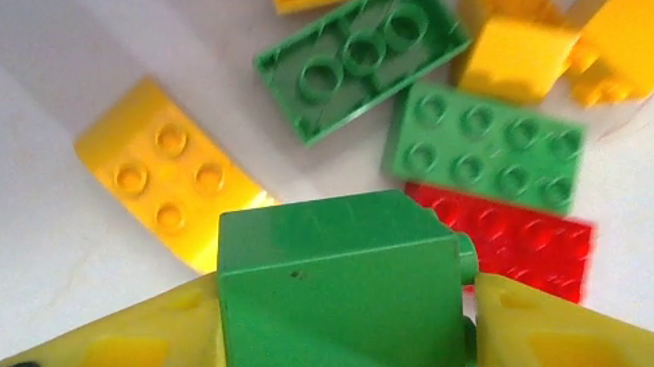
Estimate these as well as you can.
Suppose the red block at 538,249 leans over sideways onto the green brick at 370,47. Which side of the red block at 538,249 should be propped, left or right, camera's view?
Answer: Left.
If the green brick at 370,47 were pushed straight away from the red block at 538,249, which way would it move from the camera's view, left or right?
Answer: Left.
